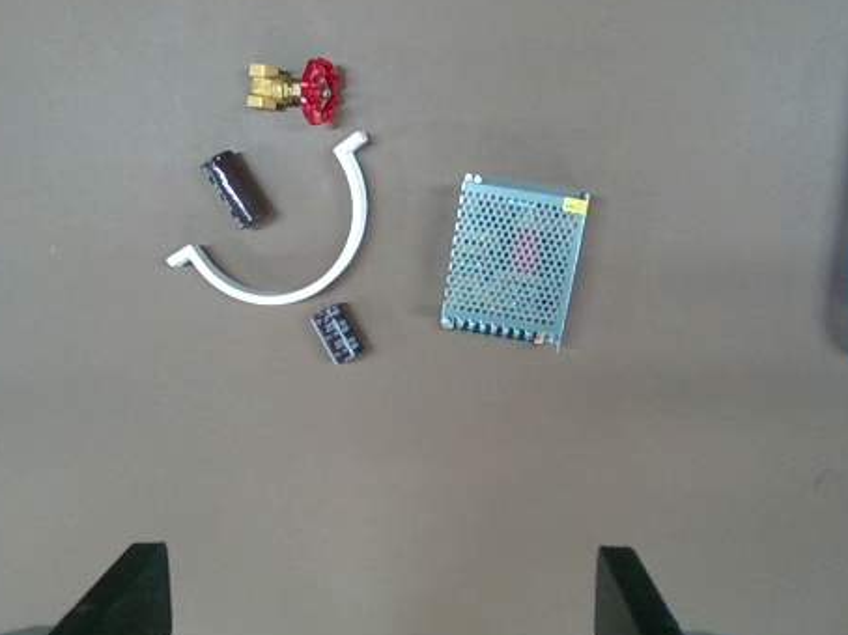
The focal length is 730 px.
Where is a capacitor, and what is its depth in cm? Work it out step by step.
Position in the image: (225, 169)
Edge pixels: (215, 155), (258, 220)
Size in pixels = √((258 − 215)² + (220 − 155)²) = 78 px
Actual size ≈ 6.3 cm
Distance from the camera = focal length × actual size ÷ size in pixels = 730 × 6.3 ÷ 78 = 59.0 cm
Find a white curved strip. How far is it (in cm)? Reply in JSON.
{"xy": [187, 256], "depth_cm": 61.0}
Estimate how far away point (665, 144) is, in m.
0.58
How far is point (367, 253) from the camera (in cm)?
61.9
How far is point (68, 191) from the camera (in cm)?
63.0
